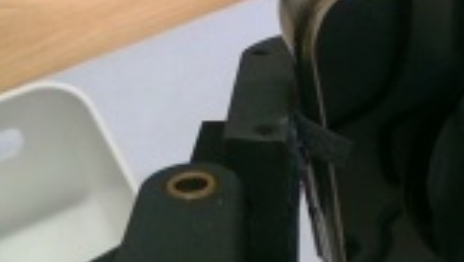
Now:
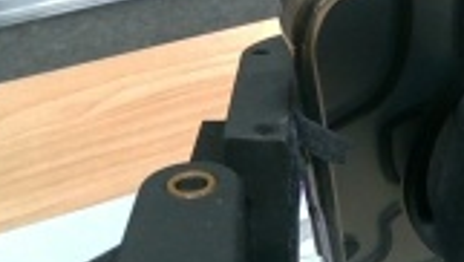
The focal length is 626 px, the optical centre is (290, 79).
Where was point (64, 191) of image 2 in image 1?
out of view
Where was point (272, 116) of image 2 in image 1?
on the gripper
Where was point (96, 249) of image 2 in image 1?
out of view
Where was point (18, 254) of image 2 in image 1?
out of view
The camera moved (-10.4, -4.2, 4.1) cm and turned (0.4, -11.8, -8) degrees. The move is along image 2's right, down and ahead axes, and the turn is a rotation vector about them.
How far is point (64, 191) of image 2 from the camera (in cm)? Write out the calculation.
Same point in image 1: out of view, so can't triangulate
Depth ≈ 34.1 cm
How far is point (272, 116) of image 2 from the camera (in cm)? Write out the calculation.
Same point in image 1: it moves with the camera, so can't triangulate
Depth ≈ 8.4 cm
